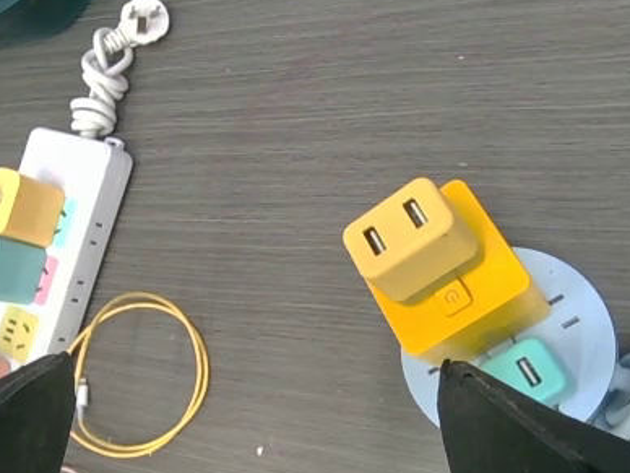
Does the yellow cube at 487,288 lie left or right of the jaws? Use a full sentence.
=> With the gripper as reference, the yellow cube at 487,288 sits to the right.
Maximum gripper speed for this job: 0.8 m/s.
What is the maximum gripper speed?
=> The maximum gripper speed is 0.8 m/s.
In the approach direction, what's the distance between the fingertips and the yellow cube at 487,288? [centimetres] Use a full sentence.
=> Only counting the approach direction, the yellow cube at 487,288 is forward of the fingertip plane by 8.6 cm.
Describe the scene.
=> A dark wood-grain surface holds a white power strip with a coiled cord on the left and a looped yellow cable below it. On the right, a stack of yellow plug adapters and a teal one sit on a round, pale power strip. Dark gripper fingers show at the bottom edge.
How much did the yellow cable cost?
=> The photo doesn't show what the cable cost.
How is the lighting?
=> Fairly even, with soft shadows.
